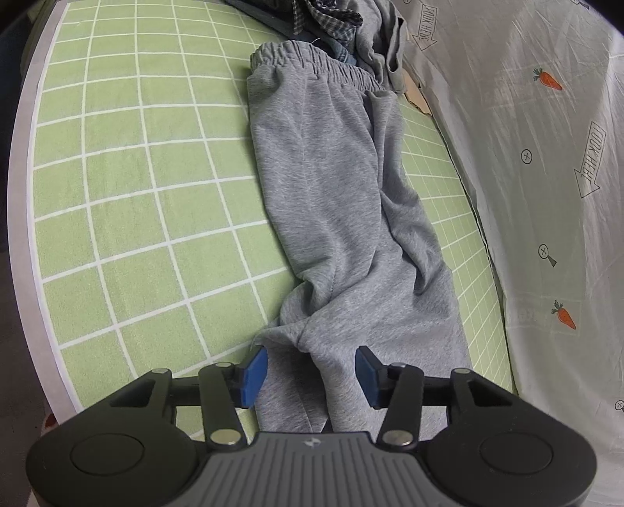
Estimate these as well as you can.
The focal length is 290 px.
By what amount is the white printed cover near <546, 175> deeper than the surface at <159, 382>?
~294 millimetres
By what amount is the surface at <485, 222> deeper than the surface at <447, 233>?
~108 millimetres
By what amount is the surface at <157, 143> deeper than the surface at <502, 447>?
~116 millimetres
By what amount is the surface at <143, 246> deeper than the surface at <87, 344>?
~30 millimetres
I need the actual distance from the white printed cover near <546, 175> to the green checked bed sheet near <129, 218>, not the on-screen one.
~613 millimetres
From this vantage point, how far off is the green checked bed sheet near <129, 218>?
~147 millimetres
